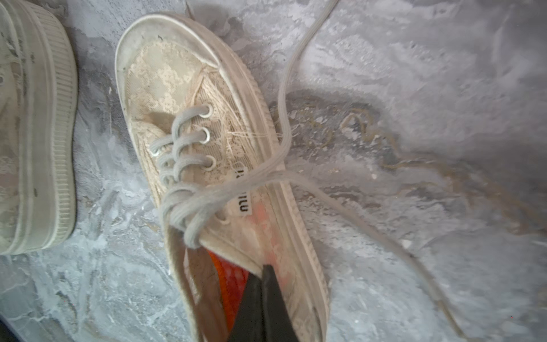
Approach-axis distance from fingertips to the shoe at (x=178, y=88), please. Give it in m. 0.077 m.
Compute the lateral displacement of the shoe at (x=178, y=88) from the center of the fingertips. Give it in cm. Left 5.9 cm.
